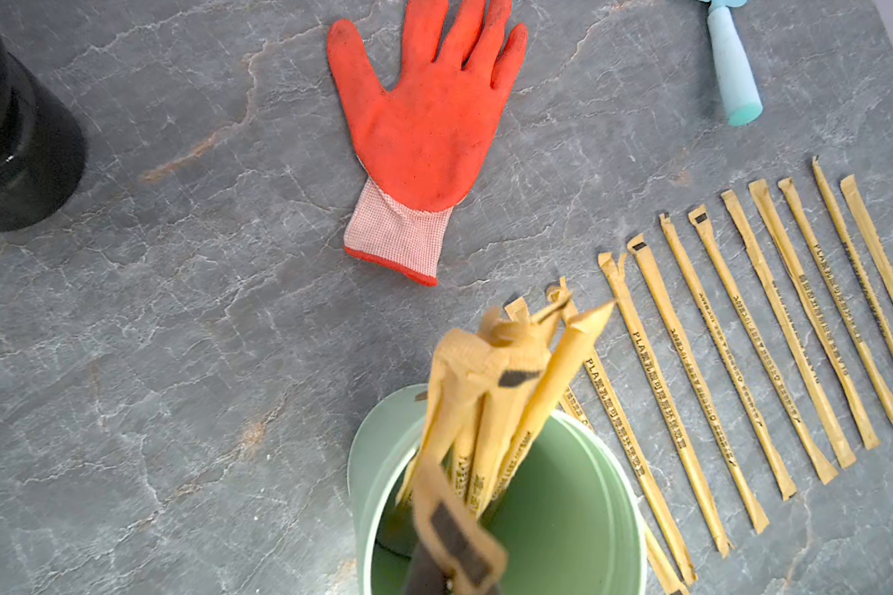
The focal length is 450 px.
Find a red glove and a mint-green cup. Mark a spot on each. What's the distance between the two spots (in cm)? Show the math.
Red glove: pixel (422, 127), depth ≈ 31.9 cm
Mint-green cup: pixel (586, 582), depth ≈ 18.9 cm
Difference in the image plane ≈ 24.0 cm
Depth difference = 31.9 - 18.9 = 13.0 cm
Total distance = √(difference in the image plane² + depth difference²) = √(24.0² + 13.0²) = 27.3 cm
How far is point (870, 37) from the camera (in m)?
0.453
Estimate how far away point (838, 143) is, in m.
0.426
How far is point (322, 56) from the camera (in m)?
0.321
